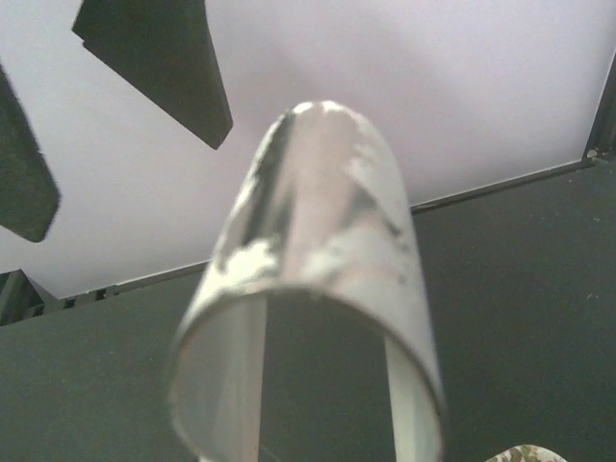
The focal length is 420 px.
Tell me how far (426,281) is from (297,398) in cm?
15.1

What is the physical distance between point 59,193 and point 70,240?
0.400 m

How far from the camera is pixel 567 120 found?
1.713ft

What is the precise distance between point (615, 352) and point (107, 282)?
47.9 centimetres

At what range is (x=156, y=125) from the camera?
15.41 inches

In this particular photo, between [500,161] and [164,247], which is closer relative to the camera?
[164,247]

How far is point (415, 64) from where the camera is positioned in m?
0.426

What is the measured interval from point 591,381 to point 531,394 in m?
0.042

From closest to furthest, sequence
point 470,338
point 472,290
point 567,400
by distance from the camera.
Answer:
1. point 567,400
2. point 470,338
3. point 472,290

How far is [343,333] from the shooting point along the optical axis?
0.325 m

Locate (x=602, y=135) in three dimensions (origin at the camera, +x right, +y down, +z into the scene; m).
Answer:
(0.386, -0.126, 0.534)

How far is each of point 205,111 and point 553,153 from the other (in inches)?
21.21

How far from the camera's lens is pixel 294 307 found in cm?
35.4

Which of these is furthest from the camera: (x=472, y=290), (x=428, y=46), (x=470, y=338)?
(x=428, y=46)

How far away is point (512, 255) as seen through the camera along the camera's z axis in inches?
14.73

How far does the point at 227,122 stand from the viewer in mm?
161

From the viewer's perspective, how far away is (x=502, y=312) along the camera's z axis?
0.323 meters

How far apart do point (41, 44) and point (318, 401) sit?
0.346m

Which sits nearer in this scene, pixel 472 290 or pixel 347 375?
pixel 347 375

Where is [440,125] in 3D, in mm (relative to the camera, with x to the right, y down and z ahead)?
(152, -121, 475)

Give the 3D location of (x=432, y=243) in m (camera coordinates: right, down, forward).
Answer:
(0.121, 0.012, 0.400)

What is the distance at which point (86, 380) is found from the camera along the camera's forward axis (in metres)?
0.318

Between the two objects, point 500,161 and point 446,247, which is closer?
point 446,247
